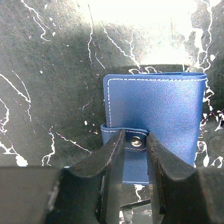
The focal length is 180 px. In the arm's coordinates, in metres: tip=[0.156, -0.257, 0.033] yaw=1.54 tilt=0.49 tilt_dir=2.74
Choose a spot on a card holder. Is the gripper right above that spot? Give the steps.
Card holder: pixel (155, 107)
Going straight down, the gripper lands at: (135, 136)
Offset right in the image ≈ 0.015 m
Offset up in the image ≈ 0.024 m
Image right, in the arm's axes = (cos(yaw), sin(yaw)) = (cos(1.54), sin(1.54)) = (0.031, 1.000)
Image up, in the arm's axes = (-sin(yaw), cos(yaw)) = (-1.000, 0.031)
Move = offset right × image right + offset up × image up = 0.015 × (0.031, 1.000) + 0.024 × (-1.000, 0.031) = (-0.024, 0.016) m
New position = tip + move = (0.156, -0.257) + (-0.024, 0.016) = (0.132, -0.241) m
Distance to move = √((-0.024)² + 0.016²) = 0.029 m
Lined up (within 0.02 m)? 0.029 ≥ 0.02, so no
